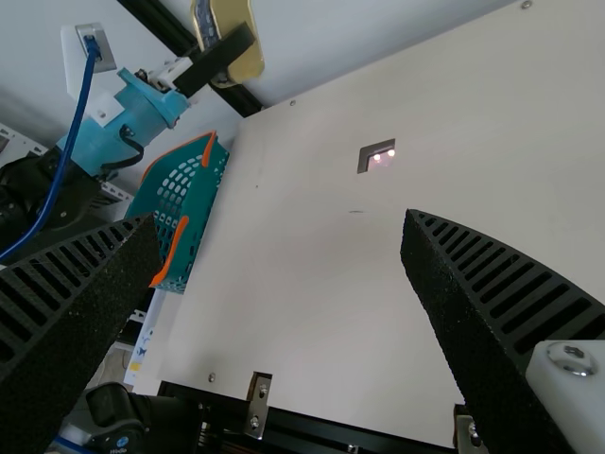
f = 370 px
- Is point (x=231, y=321) or is point (x=303, y=120) the farther one from the camera?
- point (x=303, y=120)
- Is point (x=199, y=203) at less than 400 mm from the camera? Answer yes or no.
- no
- how far apart point (x=482, y=102) and point (x=199, y=203)
- ~552 mm
- How far does the camera sit from point (x=552, y=119)?
- ~431 mm
- What depth would a depth sensor at the camera report for point (x=294, y=413)?
- ~470 mm
- From this vantage point, how far off is point (x=438, y=109)?
- ~543 mm
- Say whether point (x=482, y=102) is located less than 400 mm from the camera that shot this. Answer yes or no.
- no
